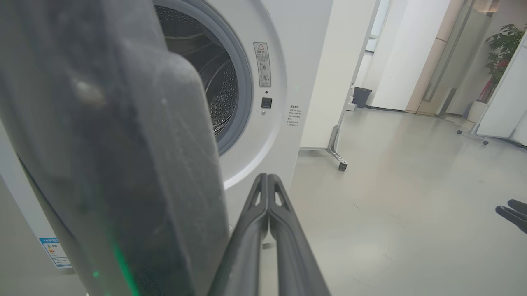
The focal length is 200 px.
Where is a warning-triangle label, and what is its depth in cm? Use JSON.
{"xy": [262, 63], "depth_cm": 37.2}
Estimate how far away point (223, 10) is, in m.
0.317
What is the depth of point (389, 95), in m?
2.822
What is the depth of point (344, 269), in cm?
64.3
